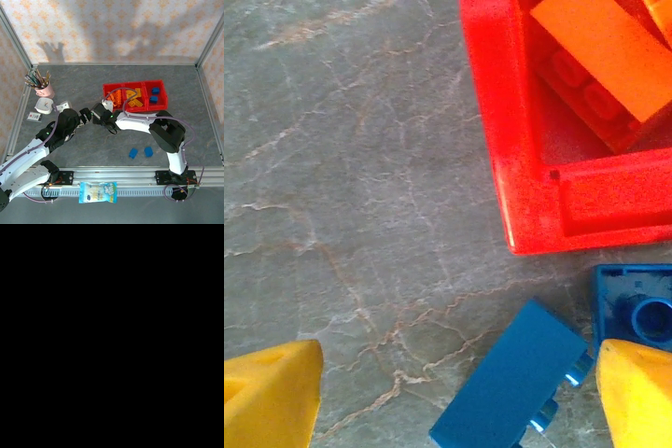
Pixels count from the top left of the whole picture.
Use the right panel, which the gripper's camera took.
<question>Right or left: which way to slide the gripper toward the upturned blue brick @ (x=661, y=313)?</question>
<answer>right</answer>
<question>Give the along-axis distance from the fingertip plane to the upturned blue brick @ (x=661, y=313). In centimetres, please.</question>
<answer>1.3</answer>
